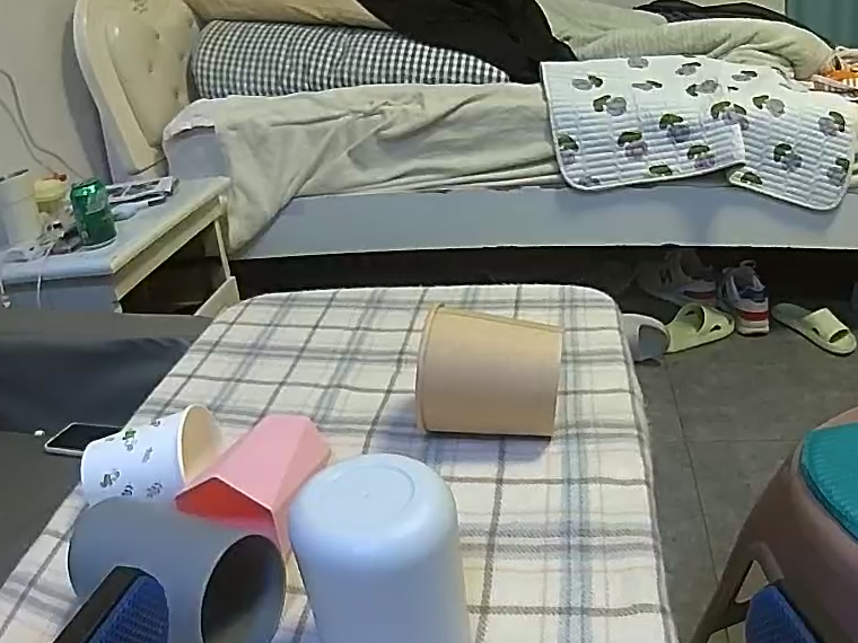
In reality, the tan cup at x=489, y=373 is 3.4 inches wide.
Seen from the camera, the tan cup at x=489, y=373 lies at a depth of 16.9 inches.
